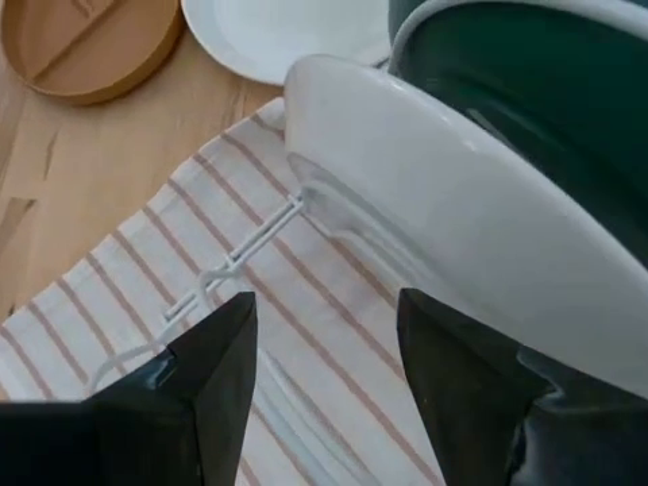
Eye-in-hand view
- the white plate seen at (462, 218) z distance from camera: 122 millimetres
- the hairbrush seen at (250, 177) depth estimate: Not in the image
